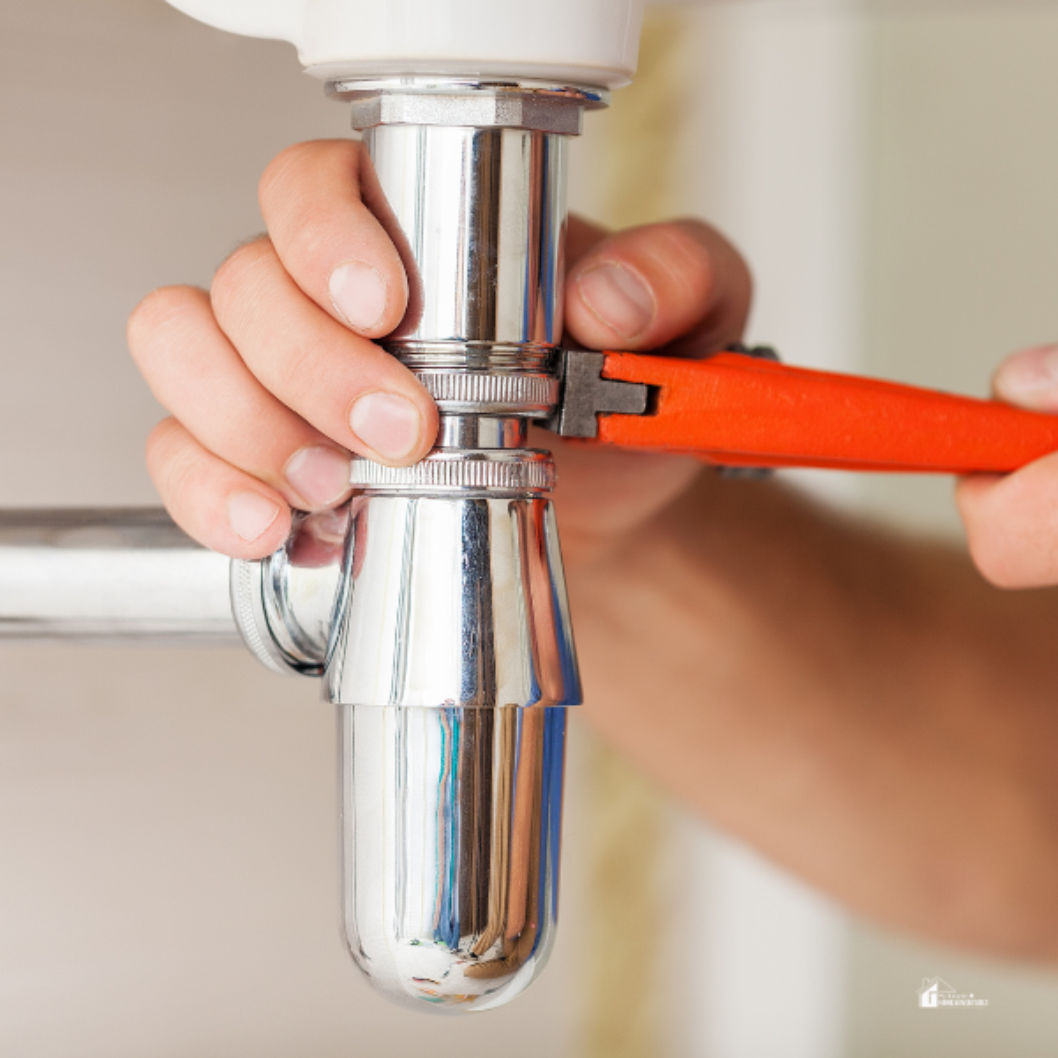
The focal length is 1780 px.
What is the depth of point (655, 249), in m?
0.529
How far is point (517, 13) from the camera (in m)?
0.373
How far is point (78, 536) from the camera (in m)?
0.457
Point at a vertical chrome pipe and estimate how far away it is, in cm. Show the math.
Pixel: (459, 559)
Endpoints: (445, 1011), (480, 87)
Size in pixels = √((480 − 445)² + (1011 − 87)²) = 925 px
Real size ≈ 20.5 cm
Distance from the camera = focal length × real size / size in pixels = 1780 × 20.5 / 925 = 39.4 cm
